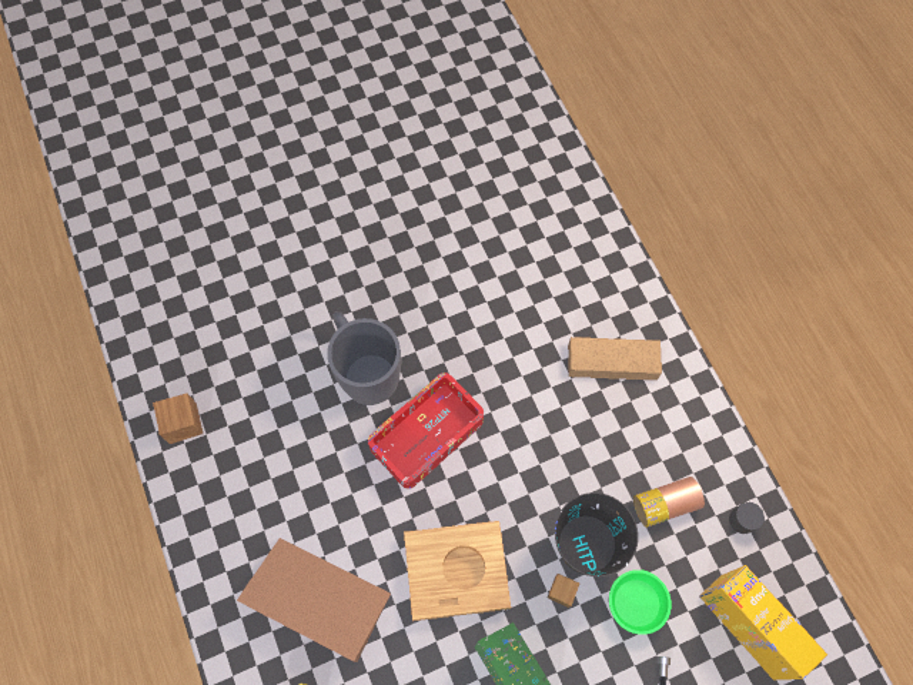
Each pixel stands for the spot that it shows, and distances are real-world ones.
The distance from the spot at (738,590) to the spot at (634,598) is 0.107 m.
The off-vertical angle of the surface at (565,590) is 90 deg.
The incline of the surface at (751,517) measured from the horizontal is 0 deg.
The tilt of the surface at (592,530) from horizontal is 0 deg.
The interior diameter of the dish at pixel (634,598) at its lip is 0.054 m.
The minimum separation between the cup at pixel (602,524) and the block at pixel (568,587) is 0.009 m.
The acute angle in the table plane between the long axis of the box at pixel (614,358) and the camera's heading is 88 deg.
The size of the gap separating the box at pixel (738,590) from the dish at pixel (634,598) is 0.032 m.
